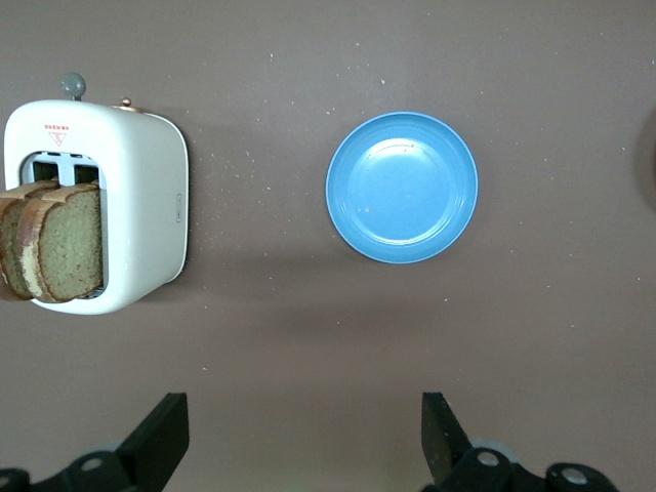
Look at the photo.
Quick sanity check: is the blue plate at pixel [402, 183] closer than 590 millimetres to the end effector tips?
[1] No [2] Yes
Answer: [2]
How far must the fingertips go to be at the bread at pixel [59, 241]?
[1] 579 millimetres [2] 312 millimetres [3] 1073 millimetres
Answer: [2]
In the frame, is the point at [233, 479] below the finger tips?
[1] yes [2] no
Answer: [1]
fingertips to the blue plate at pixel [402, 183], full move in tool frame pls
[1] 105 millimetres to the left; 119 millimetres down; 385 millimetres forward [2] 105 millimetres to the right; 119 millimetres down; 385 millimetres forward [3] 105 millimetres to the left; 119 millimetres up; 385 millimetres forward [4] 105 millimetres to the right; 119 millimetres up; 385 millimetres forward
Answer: [4]
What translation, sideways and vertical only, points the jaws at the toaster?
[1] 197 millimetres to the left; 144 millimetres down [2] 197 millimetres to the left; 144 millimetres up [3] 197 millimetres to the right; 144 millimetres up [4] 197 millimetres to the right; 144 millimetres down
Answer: [2]
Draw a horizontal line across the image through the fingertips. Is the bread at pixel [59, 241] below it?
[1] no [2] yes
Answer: [1]
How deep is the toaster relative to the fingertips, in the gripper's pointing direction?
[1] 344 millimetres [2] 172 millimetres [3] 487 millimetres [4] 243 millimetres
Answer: [4]
